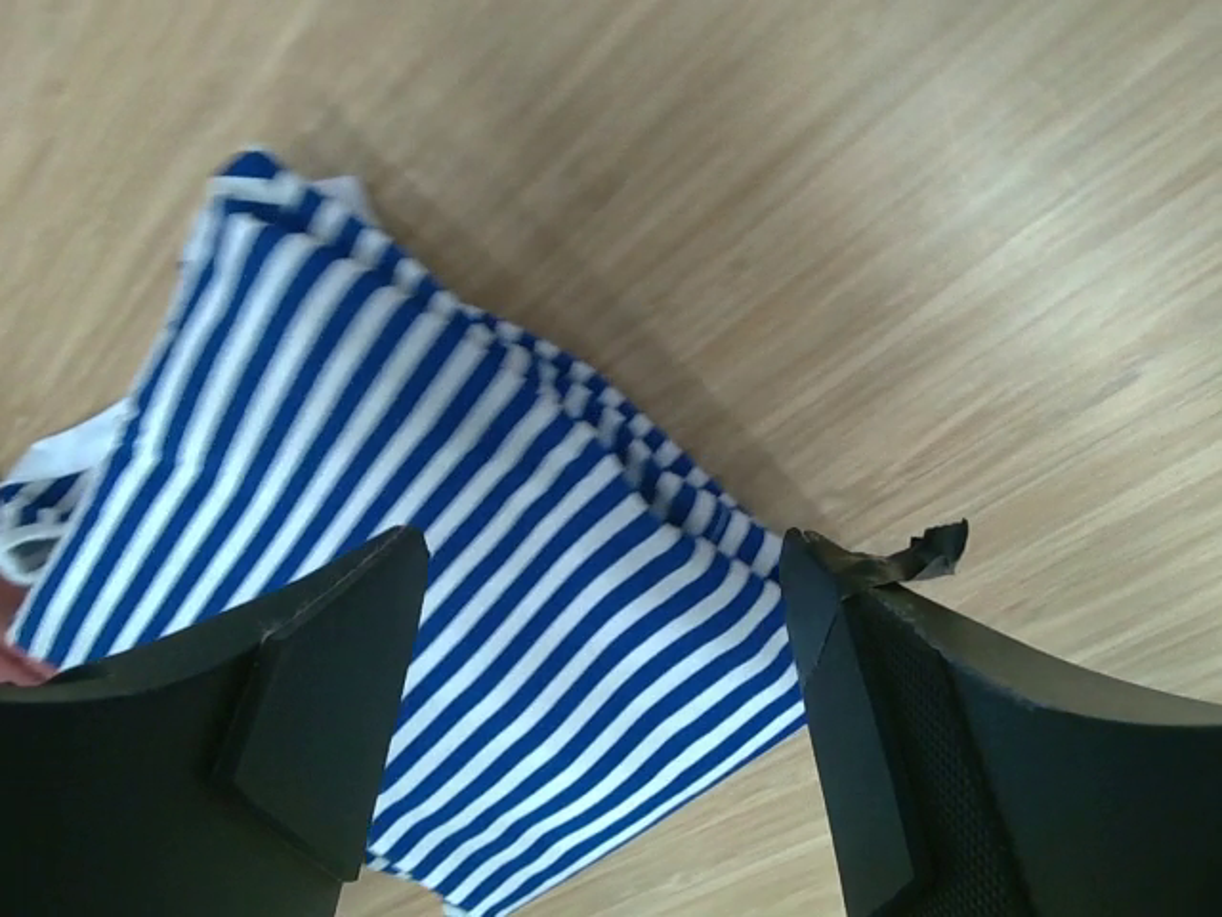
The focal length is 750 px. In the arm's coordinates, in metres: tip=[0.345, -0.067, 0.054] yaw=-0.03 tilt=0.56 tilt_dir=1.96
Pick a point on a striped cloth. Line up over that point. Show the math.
Striped cloth: at (325, 402)
Spot straight below the gripper: (625, 504)
Error right in the picture ~ -0.067 m
Error up in the picture ~ 0.022 m
Picture right, in the arm's axes = (cos(yaw), sin(yaw)) = (cos(-0.03), sin(-0.03)) = (1.000, -0.030)
Picture up, in the arm's axes = (-sin(yaw), cos(yaw)) = (0.030, 1.000)
Move = error right * picture right + error up * picture up = -0.067 * (1.000, -0.030) + 0.022 * (0.030, 1.000) = (-0.066, 0.024) m
Target = tip + move = (0.345, -0.067) + (-0.066, 0.024) = (0.279, -0.043) m
Length of the move = sqrt((-0.066)**2 + 0.024**2) = 0.070 m
Lined up before the move (within 0.02 m)? 0.070 >= 0.02, so no
